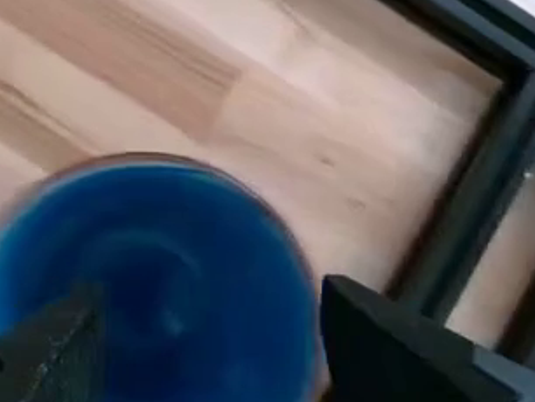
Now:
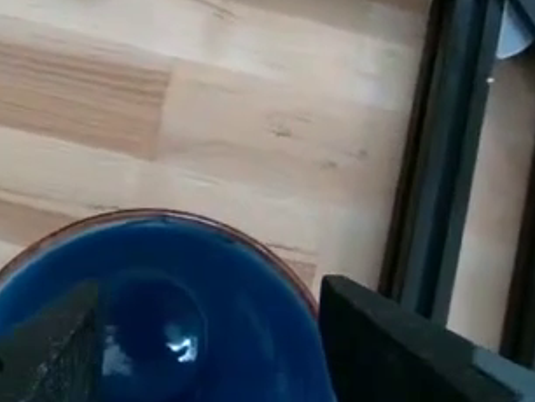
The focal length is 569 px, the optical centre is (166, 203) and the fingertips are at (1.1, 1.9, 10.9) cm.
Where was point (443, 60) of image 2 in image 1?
[491, 143]
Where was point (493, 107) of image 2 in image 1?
[522, 200]
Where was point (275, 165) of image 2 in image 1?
[309, 186]
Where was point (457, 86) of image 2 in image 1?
[496, 171]
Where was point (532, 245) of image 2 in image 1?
[515, 337]
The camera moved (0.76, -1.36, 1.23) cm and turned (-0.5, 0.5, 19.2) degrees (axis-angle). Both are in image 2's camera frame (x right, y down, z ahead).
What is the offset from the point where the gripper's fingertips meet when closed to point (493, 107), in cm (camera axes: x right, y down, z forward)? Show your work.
Same point in image 1: (522, 200)
Lens distortion: small
Corrected for the turn = (522, 200) rotated by (0.5, -0.5, -19.2) degrees = (494, 80)
Disparity in y = 80 - 107 = -27 px
Pixels from centre = 80 - 203 = -123 px
Depth = (focal length · move down - pixels from centre · move ahead) / disparity = (569 · (-1.36) - (-123) · 1.23) / (-27) = (-773.84 - (-151.29)) / (-27) = -622.55 / (-27) = 23.1 cm
Right of the camera ≈ 13.4 cm
Down from the camera ≈ -4.0 cm
Offset = (right, down, depth) - fingertips = (13.4, -4.0, 23.1) - (1.1, 1.9, 10.9) = (12.3, -5.9, 12.2) cm
Would the fingertips close on that exact spot? no
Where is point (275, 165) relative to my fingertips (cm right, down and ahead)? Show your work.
Same point in image 1: (309, 186)
Lens distortion: small
Corrected for the turn = (309, 186) rotated by (0.5, -0.5, -19.2) degrees = (290, 136)
Disparity in y = 136 - 165 = -29 px
Pixels from centre = 136 - 203 = -67 px
Depth = (focal length · move down - pixels from centre · move ahead) / disparity = (569 · (-1.36) - (-67) · 1.23) / (-29) = (-773.84 - (-82.41)) / (-29) = -691.43 / (-29) = 23.8 cm
Right of the camera = (x - centre x) · depth / focal length = (275 - 166) · 23.8 / 569 = 4.6 cm
Down from the camera = (y - centre y) · depth / focal length = (165 - 203) · 23.8 / 569 = -1.6 cm
Offset = (right, down, depth) - fingertips = (4.6, -1.6, 23.8) - (1.1, 1.9, 10.9) = (3.5, -3.5, 12.9) cm
Would the fingertips close on that exact spot? no
